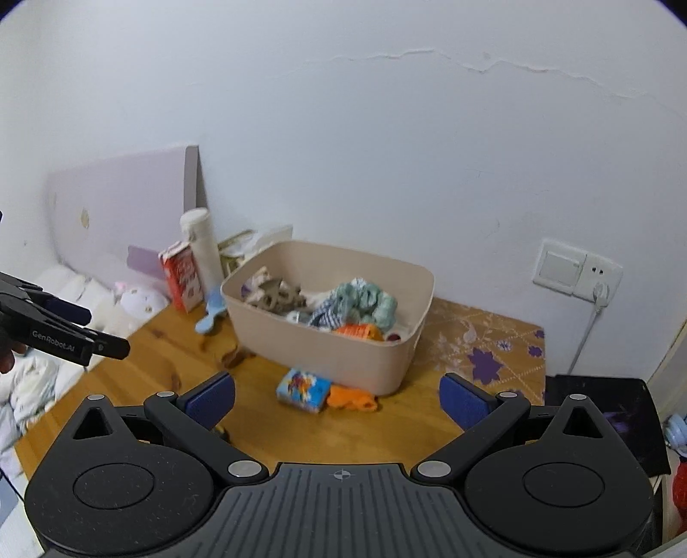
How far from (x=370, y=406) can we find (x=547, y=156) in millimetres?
473

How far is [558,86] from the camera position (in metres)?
0.32

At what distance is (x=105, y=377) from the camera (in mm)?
452

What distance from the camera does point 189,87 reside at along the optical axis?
0.59 m

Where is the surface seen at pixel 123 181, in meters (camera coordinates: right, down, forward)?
(-0.700, -0.383, 0.795)

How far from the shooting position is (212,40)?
49.9cm

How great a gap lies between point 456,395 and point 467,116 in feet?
1.58

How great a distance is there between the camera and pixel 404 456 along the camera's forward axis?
0.36 meters

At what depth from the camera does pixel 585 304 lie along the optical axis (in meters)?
0.49

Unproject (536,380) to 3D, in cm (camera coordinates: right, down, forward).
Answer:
(32.0, 13.0, 44.8)

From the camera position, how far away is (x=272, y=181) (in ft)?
2.17

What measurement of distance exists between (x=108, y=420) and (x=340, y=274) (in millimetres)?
528

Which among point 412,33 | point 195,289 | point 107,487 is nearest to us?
point 107,487

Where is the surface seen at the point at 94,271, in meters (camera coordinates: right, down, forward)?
(-1.122, -0.137, 1.120)

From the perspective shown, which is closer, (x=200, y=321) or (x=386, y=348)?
(x=386, y=348)

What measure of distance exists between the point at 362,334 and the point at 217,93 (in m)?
0.64

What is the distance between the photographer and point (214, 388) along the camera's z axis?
107 millimetres

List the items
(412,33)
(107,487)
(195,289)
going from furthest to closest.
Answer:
(195,289) > (412,33) > (107,487)

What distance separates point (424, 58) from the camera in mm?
397

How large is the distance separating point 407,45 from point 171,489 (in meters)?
0.59

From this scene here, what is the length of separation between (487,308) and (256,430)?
48.2cm

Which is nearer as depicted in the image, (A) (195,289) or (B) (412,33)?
(B) (412,33)

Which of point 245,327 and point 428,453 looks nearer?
point 428,453
